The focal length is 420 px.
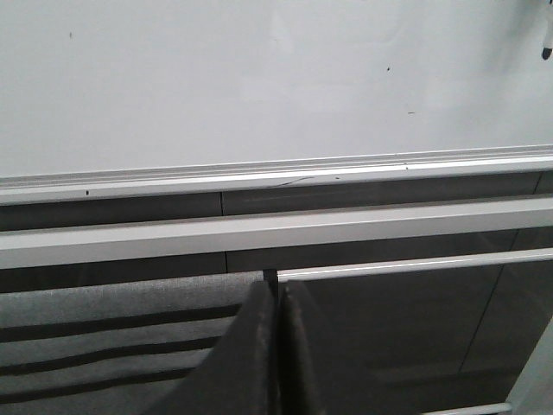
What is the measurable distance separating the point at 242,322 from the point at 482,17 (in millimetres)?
235

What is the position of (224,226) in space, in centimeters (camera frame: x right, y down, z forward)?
(-3.9, 2.7, 31.1)

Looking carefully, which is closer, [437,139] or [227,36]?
[227,36]

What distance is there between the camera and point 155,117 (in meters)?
0.256

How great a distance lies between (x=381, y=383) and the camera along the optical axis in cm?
7.1

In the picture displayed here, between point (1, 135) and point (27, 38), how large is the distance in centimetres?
6.3

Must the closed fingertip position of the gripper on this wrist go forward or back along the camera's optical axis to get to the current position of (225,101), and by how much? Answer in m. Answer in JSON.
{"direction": "forward", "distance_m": 0.139}

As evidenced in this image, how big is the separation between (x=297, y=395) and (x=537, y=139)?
0.968ft

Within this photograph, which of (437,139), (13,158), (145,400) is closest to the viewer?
(13,158)

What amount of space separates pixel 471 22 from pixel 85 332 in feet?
1.158

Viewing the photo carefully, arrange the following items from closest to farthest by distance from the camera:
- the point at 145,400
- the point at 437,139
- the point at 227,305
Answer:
the point at 437,139
the point at 227,305
the point at 145,400

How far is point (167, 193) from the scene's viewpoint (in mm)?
283

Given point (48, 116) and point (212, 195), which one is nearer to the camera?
point (48, 116)

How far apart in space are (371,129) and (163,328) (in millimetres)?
232

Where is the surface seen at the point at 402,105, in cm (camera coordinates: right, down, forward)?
(7.9, -5.3, 27.1)

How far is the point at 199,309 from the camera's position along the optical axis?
349 mm

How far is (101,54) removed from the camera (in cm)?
23.2

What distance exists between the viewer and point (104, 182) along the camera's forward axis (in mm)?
277

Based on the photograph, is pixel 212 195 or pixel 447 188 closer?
pixel 212 195

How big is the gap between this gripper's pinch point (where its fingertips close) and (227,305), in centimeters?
24.6

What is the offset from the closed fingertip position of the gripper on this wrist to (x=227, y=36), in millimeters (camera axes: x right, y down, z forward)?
(-27, -117, 117)

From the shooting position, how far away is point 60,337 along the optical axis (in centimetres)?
34.6

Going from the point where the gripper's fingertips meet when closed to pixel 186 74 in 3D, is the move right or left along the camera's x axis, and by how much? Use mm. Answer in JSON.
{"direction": "left", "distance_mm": 51}

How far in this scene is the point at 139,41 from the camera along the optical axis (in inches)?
9.05

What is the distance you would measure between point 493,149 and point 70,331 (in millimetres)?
349

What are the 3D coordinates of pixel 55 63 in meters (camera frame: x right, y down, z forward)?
(-0.119, -0.068, 0.232)

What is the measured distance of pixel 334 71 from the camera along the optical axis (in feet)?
0.826
